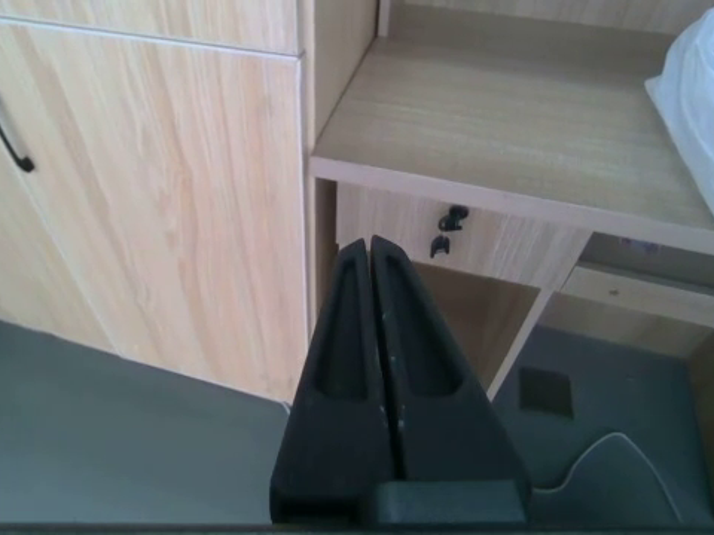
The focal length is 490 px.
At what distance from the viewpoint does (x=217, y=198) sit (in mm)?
582

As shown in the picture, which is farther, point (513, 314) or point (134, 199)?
point (513, 314)

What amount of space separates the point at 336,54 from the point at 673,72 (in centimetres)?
35.5

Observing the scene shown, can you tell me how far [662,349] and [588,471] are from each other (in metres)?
0.372

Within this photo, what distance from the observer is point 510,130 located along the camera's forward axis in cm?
57.4

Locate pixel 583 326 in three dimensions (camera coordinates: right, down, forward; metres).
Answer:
(0.528, 0.137, 1.177)

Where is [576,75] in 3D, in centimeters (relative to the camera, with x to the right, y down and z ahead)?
(28.8, -25.2, 66.7)

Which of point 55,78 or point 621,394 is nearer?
point 55,78

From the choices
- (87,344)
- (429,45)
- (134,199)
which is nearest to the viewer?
(134,199)

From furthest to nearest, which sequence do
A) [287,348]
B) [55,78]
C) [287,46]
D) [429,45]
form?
[287,348], [429,45], [55,78], [287,46]

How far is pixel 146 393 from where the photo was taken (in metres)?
0.972

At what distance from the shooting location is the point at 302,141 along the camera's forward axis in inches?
19.96

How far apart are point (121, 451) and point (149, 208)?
537 millimetres

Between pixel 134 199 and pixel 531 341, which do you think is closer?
pixel 134 199

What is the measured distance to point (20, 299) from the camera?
88.8cm

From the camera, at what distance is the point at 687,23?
2.426 ft

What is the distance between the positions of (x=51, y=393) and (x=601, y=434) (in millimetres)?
1126

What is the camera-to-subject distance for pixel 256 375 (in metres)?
0.884

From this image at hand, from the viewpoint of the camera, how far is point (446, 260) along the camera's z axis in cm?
60.0

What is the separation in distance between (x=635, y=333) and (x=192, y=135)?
1072 mm

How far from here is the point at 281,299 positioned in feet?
2.298

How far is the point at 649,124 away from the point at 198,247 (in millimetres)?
574

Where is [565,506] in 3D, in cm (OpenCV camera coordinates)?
(39.3, 44.9, 94.2)
